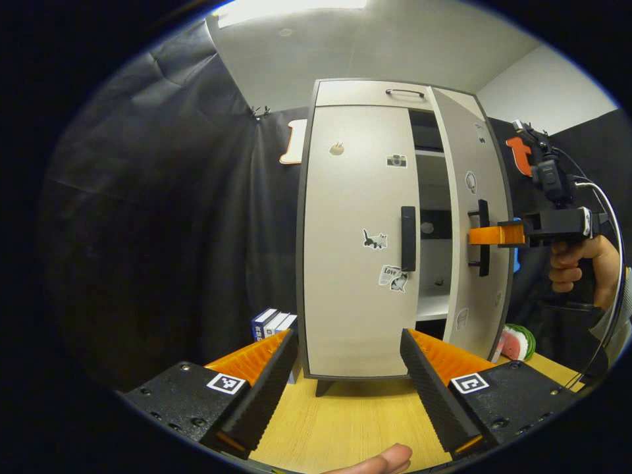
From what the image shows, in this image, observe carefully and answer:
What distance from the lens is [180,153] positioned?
18.94 inches

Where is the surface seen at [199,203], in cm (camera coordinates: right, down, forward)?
(-39.9, -12.6, 62.6)

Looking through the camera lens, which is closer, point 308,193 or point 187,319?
point 308,193

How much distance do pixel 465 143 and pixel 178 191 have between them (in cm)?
73.6

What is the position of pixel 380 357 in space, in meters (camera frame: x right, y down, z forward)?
(0.140, 0.327, 0.406)

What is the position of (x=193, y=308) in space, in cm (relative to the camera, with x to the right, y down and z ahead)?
(-42.6, 26.4, 58.8)

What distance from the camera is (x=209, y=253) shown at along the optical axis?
0.706 m

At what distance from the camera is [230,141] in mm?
755

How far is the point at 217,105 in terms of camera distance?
1.879 ft

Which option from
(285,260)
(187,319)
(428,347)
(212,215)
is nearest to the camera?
(428,347)

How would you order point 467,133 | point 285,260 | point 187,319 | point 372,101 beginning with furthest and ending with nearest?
1. point 285,260
2. point 187,319
3. point 372,101
4. point 467,133

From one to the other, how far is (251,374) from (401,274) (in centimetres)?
38.2

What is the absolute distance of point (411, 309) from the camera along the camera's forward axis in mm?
396

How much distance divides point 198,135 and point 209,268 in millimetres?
521

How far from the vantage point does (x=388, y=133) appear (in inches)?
16.59

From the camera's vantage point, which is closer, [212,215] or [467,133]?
[467,133]

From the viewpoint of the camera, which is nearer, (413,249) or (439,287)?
(413,249)

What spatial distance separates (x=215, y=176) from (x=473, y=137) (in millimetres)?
814

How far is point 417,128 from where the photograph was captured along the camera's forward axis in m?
0.518

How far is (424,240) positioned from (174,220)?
821mm

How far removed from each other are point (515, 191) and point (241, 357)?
113.2cm

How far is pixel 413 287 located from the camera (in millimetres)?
396

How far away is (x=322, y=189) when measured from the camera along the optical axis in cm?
43.6
